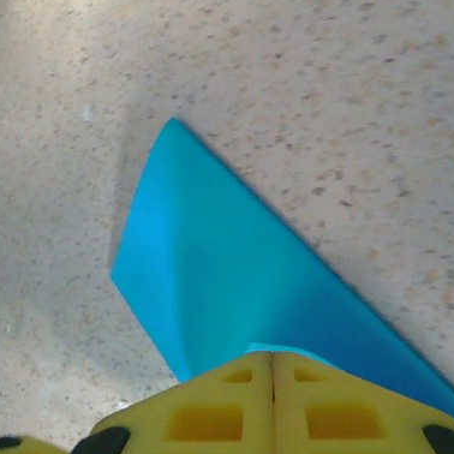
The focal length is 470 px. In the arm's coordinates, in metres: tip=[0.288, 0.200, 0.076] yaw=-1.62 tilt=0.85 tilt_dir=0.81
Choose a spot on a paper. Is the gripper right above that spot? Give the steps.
Paper: pixel (217, 257)
Where the gripper would land: (416, 322)
Offset right in the image ≈ -0.086 m
Offset up in the image ≈ 0.017 m
Image right, in the arm's axes = (cos(yaw), sin(yaw)) = (cos(-1.62), sin(-1.62)) = (-0.049, -0.999)
Image up, in the arm's axes = (-sin(yaw), cos(yaw)) = (0.999, -0.049)
Move = offset right × image right + offset up × image up = -0.086 × (-0.049, -0.999) + 0.017 × (0.999, -0.049) = (0.021, 0.085) m
Goal = tip + move = (0.288, 0.200) + (0.021, 0.085) = (0.309, 0.285) m
Length of the move = √(0.021² + 0.085²) = 0.088 m
Lined up (within 0.02 m)? 0.088 ≥ 0.02, so no
